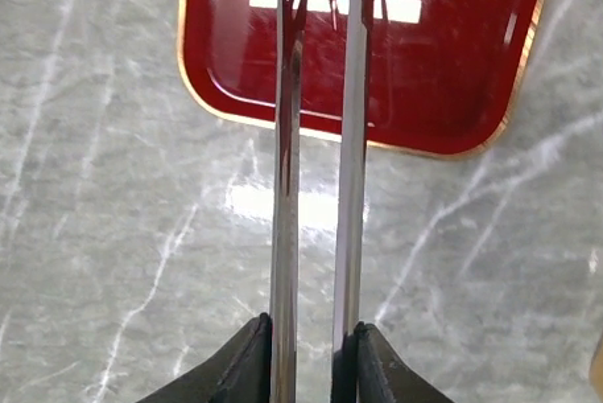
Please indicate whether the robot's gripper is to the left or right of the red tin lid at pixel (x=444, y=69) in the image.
Left.
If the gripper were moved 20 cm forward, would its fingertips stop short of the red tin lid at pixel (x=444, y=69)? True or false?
False.
